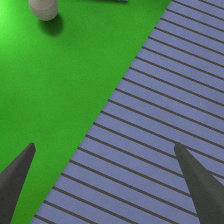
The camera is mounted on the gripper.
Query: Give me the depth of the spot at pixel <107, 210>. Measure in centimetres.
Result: around 26.8 cm
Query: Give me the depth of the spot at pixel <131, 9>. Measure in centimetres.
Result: around 33.1 cm
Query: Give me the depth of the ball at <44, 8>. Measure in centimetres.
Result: around 28.1 cm
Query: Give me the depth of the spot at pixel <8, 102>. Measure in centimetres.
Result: around 28.6 cm
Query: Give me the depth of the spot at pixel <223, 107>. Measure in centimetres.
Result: around 30.8 cm
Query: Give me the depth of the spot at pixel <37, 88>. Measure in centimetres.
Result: around 29.3 cm
